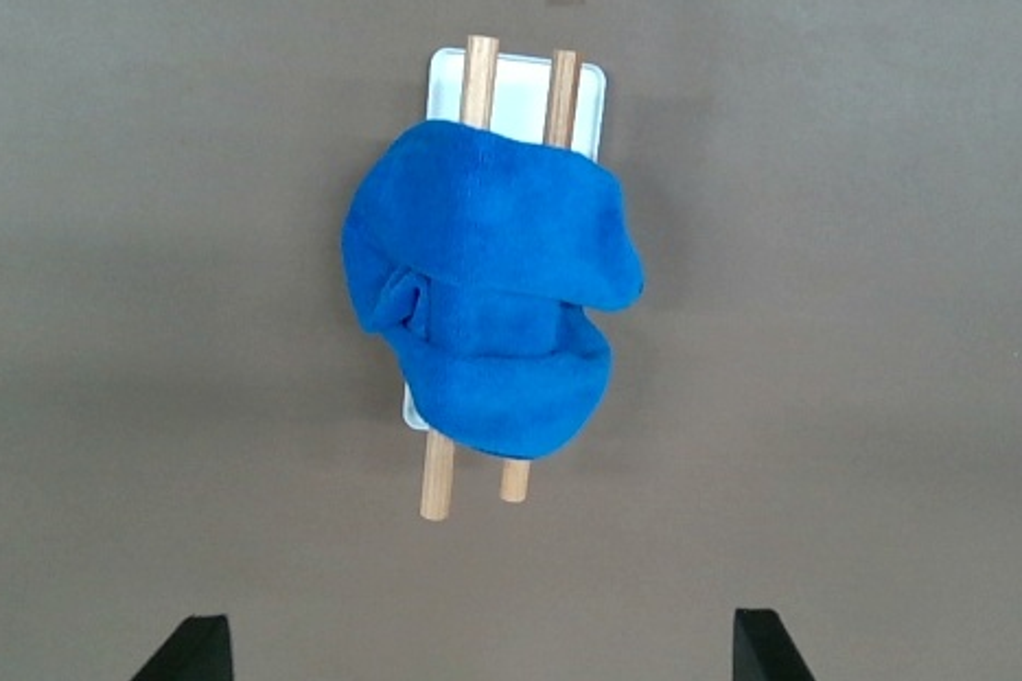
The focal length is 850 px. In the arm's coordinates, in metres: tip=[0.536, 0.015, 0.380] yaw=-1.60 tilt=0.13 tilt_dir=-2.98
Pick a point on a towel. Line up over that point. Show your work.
Towel: at (482, 237)
Spot straight below the gripper: (506, 318)
Offset right in the image: about -0.009 m
Offset up in the image: about 0.043 m
Image right, in the arm's axes = (cos(yaw), sin(yaw)) = (cos(-1.60), sin(-1.60)) = (-0.029, -1.000)
Image up, in the arm's axes = (-sin(yaw), cos(yaw)) = (1.000, -0.029)
Move = offset right * image right + offset up * image up = -0.009 * (-0.029, -1.000) + 0.043 * (1.000, -0.029) = (0.043, 0.008) m
New position = tip + move = (0.536, 0.015) + (0.043, 0.008) = (0.579, 0.023) m
Length of the move = sqrt(0.043^2 + 0.008^2) = 0.044 m
Lined up before moving (within 0.02 m)? 0.044 >= 0.02, so no
